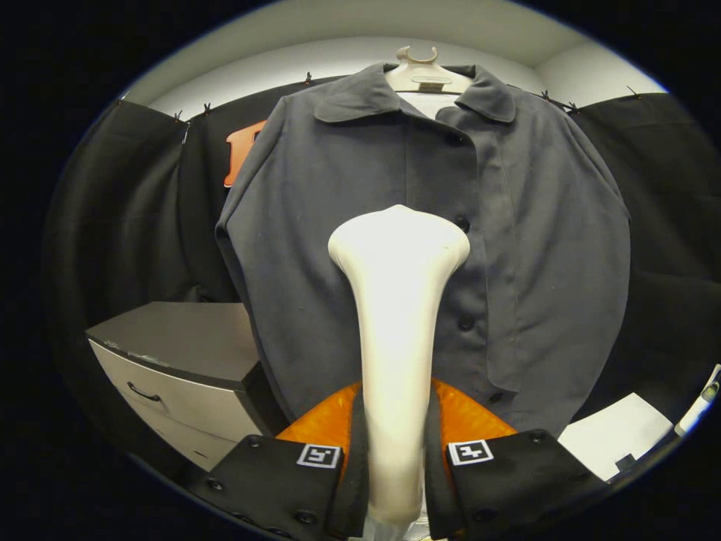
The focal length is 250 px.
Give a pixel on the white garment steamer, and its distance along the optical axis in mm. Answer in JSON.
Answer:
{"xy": [396, 300], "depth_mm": 118}

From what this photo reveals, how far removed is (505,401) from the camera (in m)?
0.177

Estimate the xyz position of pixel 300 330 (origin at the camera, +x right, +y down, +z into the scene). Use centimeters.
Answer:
(-5.5, 6.0, 21.0)

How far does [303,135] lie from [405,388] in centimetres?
26.5

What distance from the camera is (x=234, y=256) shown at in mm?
210

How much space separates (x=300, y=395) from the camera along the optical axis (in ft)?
0.691

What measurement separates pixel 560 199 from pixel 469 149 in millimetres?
117

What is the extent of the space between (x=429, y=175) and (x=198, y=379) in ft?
1.148

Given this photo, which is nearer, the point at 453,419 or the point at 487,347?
the point at 453,419

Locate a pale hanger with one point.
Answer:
[420, 74]

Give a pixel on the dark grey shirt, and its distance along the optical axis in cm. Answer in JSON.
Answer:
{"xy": [535, 251], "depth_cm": 19.2}

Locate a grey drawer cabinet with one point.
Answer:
[187,367]

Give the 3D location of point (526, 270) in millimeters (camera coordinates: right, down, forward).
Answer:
(155, -2, 194)

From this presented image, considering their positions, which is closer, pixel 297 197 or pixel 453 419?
pixel 453 419

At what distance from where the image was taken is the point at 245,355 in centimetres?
26.6

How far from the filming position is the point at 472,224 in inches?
7.79

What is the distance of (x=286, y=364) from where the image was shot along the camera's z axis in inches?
8.13

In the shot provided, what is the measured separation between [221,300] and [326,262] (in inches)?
41.61

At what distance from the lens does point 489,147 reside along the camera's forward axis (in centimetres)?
19.4

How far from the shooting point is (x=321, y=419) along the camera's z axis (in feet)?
0.296

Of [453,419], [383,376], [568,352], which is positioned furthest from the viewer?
[568,352]
